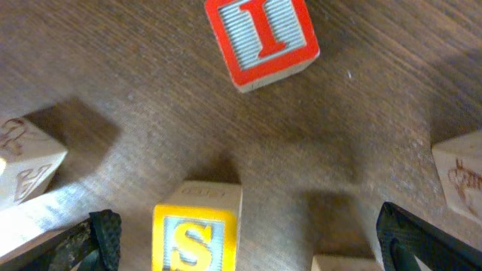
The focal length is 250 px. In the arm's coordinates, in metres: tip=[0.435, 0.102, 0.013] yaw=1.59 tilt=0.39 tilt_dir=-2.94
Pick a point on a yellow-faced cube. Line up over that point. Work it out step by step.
Yellow-faced cube: at (198, 217)
Spot straight below the gripper: (238, 222)
Offset right in the picture ≈ -0.014 m
Offset up in the picture ≈ 0.005 m
Picture right, in the arm's axes = (cos(yaw), sin(yaw)) = (cos(1.59), sin(1.59)) = (-0.019, 1.000)
Picture up, in the arm's axes = (-sin(yaw), cos(yaw)) = (-1.000, -0.019)
Move = offset right × picture right + offset up × picture up = -0.014 × (-0.019, 1.000) + 0.005 × (-1.000, -0.019) = (-0.005, -0.014) m
Goal = tip + move = (0.435, 0.102) + (-0.005, -0.014) = (0.430, 0.088) m
Distance to move = √((-0.005)² + (-0.014)²) = 0.015 m
Lined up before moving (within 0.02 m)? 0.015 < 0.02, so yes
